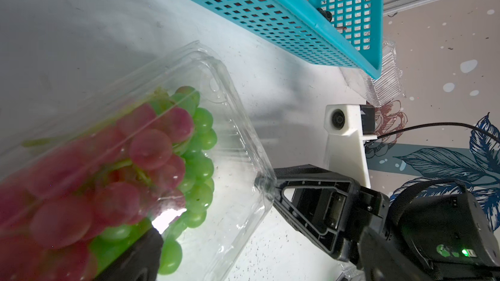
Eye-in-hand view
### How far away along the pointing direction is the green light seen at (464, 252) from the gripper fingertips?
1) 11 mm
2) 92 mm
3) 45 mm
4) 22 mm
3

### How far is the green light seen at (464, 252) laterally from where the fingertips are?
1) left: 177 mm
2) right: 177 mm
2

